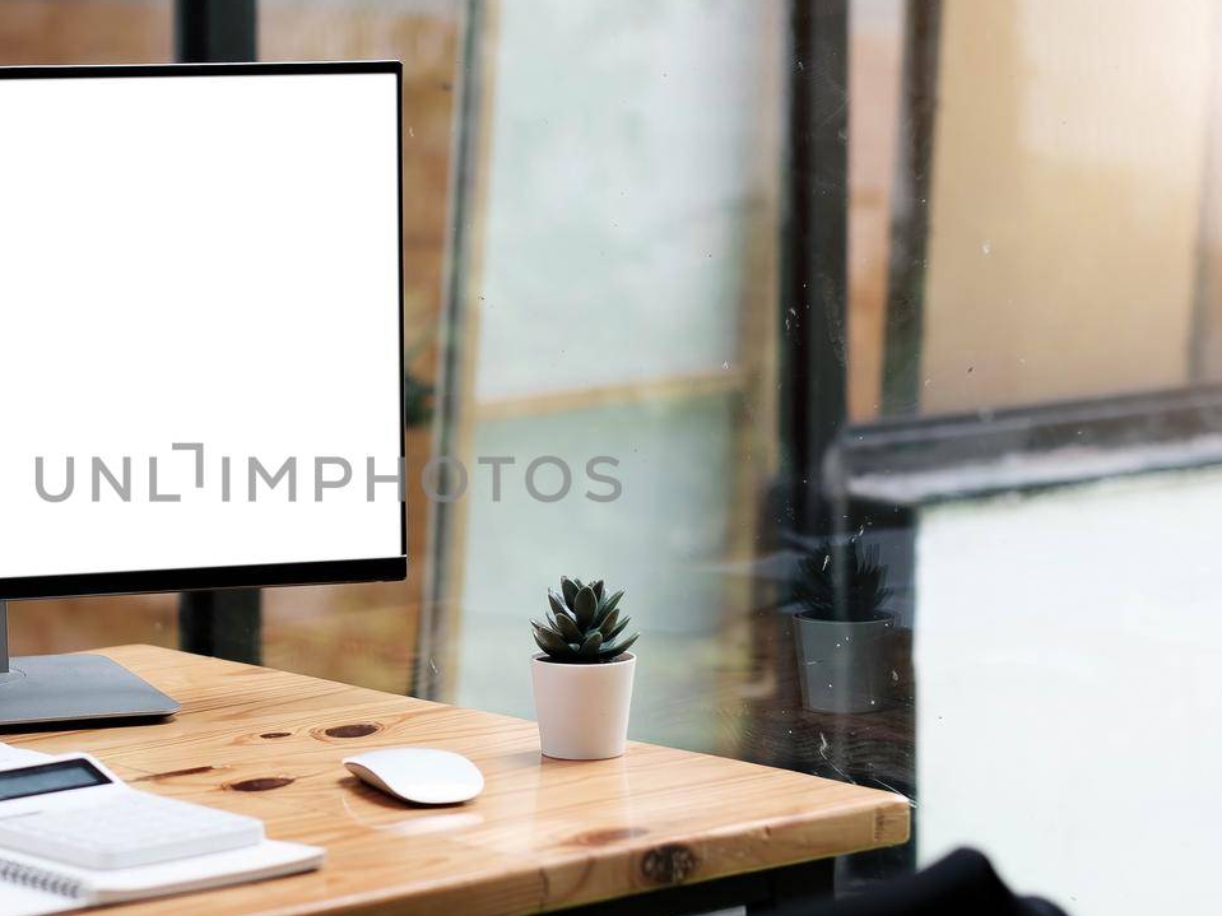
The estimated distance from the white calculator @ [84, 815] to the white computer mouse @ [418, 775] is 0.21 m.
